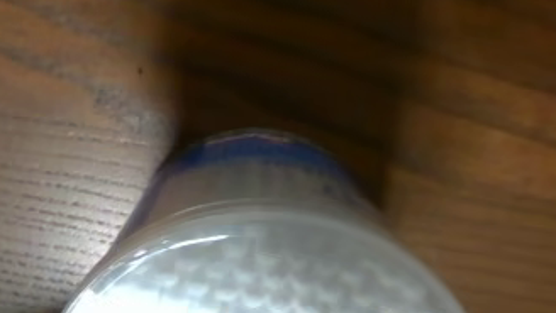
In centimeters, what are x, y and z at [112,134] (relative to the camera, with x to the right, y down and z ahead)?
(-5.1, -0.7, 16.4)

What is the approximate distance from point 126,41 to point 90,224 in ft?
0.19

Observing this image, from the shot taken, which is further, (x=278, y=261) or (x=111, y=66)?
(x=111, y=66)

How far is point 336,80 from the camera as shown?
0.539 feet

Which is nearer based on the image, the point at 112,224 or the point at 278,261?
the point at 278,261

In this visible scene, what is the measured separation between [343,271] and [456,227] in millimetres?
98

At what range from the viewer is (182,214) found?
92 mm

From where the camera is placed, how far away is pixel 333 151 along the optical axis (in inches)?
6.65

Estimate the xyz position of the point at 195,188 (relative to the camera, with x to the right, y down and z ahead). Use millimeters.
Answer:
(-17, 7, 111)

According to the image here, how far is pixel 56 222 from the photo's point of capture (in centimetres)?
16.9

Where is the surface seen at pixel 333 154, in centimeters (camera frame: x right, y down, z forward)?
(1.6, 0.0, 16.9)

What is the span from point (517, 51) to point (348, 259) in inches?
4.16

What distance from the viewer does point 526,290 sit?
0.18 m

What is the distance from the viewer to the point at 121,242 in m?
0.09

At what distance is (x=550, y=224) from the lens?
0.589 feet

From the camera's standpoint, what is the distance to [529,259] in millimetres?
182

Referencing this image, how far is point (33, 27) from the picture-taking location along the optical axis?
0.15m

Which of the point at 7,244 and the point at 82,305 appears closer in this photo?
the point at 82,305

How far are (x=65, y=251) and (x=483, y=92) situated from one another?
138 mm

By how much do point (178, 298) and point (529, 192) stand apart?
12.8 centimetres

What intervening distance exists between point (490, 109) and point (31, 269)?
152mm
